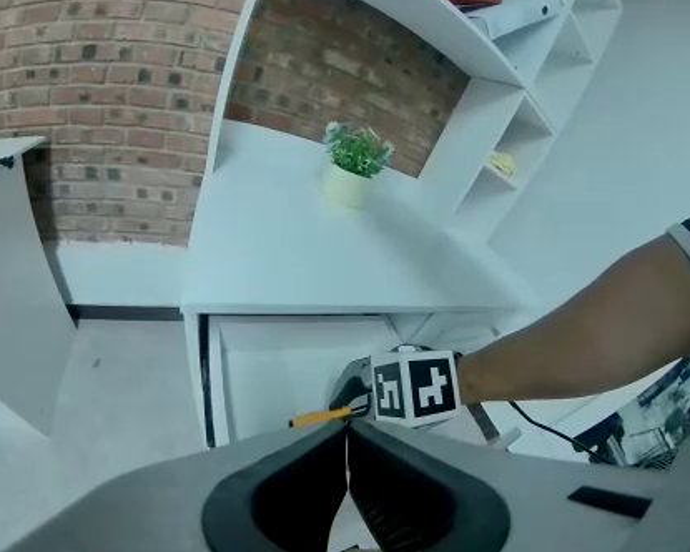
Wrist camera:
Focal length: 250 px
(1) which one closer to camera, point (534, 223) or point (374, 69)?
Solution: It's point (374, 69).
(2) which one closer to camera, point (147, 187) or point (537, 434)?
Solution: It's point (147, 187).
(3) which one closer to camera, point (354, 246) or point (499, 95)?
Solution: It's point (354, 246).
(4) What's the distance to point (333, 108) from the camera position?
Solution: 73.5 centimetres from the camera.
